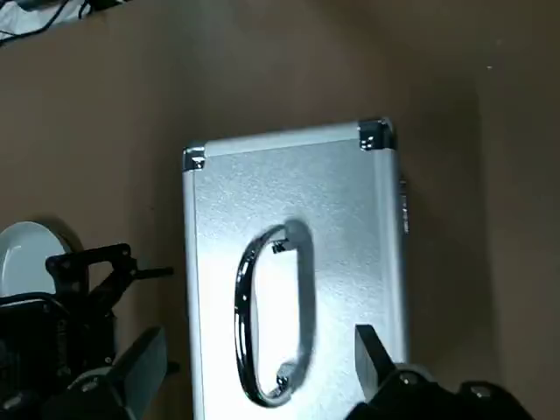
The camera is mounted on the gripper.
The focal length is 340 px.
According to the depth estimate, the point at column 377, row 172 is twenty-one centimetres from the camera.
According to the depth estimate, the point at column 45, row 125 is fifty-one centimetres from the camera.
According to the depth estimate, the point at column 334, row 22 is thirty-eight centimetres from the camera.
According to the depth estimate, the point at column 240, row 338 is nineteen centimetres from the camera.
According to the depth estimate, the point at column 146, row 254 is forty-five centimetres from the camera.
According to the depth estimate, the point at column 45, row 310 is twenty-six centimetres from the camera.
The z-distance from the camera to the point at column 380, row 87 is thirty-seven centimetres.
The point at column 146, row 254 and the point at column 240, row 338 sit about thirty-one centimetres from each other.
